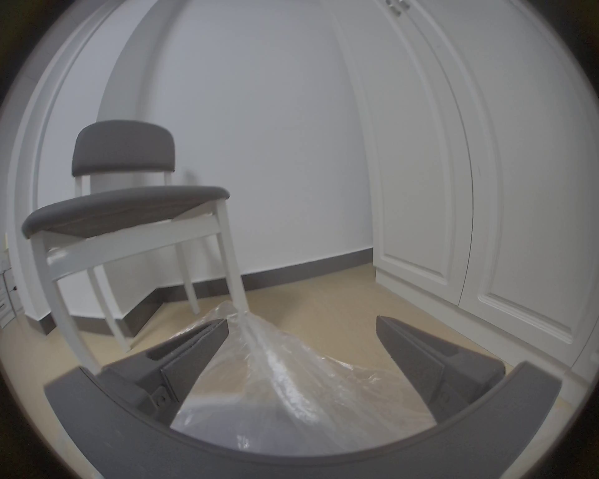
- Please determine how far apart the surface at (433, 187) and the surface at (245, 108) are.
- approx. 838 millimetres
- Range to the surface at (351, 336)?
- approx. 416 millimetres
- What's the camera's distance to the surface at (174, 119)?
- approx. 537 millimetres
